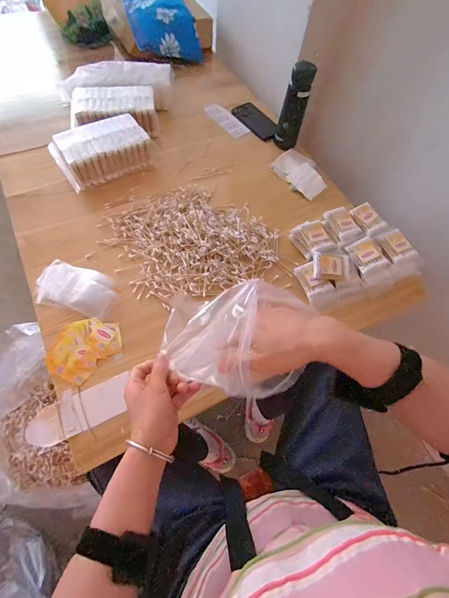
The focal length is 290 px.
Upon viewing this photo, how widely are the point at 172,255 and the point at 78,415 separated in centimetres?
33.4

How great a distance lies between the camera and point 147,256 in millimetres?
596

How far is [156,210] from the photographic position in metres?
0.66

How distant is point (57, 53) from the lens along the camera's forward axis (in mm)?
1003

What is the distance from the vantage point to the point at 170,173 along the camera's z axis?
0.74 metres

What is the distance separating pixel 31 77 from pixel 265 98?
720 mm

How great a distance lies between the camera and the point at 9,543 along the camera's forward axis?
27.04 inches

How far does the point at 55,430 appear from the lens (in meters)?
0.46

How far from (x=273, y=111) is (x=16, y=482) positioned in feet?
3.81

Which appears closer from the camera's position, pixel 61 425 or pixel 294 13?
pixel 61 425

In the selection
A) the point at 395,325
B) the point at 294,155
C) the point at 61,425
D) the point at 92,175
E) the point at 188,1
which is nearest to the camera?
the point at 61,425

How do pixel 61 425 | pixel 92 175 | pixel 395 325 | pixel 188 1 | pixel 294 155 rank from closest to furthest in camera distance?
pixel 61 425
pixel 395 325
pixel 92 175
pixel 294 155
pixel 188 1

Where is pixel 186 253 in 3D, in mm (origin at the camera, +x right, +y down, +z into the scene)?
(-78, -94, 605)

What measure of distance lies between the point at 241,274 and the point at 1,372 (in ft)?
2.31

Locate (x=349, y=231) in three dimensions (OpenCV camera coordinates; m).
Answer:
(0.253, -0.137, 0.596)

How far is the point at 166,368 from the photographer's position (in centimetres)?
36.6

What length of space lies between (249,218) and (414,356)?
18.00 inches

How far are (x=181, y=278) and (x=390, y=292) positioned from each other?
412 millimetres

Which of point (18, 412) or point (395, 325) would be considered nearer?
point (395, 325)

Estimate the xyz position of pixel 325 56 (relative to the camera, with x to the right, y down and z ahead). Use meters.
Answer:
(0.242, -0.580, 0.703)

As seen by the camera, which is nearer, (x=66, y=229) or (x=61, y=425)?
(x=61, y=425)

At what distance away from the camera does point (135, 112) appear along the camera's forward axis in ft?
2.38

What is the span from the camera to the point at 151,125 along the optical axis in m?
0.76
